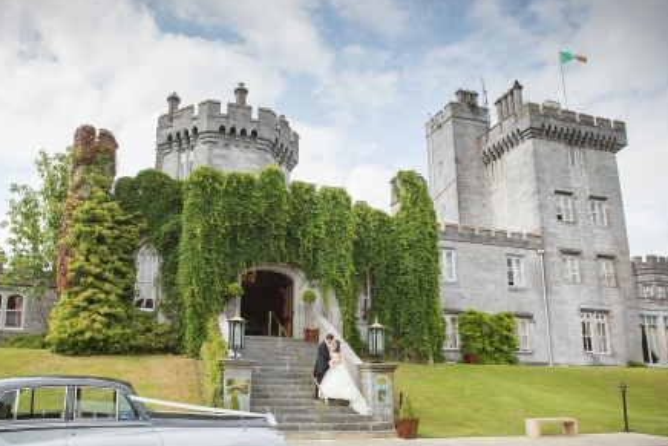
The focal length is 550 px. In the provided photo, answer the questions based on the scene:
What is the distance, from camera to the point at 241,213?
21.7 metres

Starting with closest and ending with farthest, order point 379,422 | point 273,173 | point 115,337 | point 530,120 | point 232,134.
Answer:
point 379,422
point 115,337
point 273,173
point 232,134
point 530,120

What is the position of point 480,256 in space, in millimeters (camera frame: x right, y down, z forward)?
(8008, 1908, 31686)

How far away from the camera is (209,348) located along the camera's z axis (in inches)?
700

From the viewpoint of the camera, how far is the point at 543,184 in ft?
114

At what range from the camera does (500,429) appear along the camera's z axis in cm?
1576

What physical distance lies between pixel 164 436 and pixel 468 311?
25.5 metres

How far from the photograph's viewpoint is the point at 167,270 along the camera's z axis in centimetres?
2166

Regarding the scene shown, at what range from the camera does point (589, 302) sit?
3375 cm

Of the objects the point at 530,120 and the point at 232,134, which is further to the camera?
the point at 530,120

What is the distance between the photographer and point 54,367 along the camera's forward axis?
1685 cm

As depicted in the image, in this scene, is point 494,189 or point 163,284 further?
point 494,189

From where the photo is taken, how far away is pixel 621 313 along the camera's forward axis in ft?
113

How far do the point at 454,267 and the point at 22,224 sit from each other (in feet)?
72.9

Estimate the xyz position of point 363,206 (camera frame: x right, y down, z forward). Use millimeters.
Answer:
(1245, -718, 24430)

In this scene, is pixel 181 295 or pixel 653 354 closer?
pixel 181 295

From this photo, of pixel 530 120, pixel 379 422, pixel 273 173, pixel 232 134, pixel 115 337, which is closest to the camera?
pixel 379 422

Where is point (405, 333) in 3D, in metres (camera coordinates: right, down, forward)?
(3.02, 4.78, 24.10)

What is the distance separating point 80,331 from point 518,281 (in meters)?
23.9

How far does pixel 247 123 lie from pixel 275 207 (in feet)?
26.5

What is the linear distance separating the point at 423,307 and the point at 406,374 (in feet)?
14.6

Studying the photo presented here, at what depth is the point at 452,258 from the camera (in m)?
31.0

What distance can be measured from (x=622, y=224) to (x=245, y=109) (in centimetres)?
2427
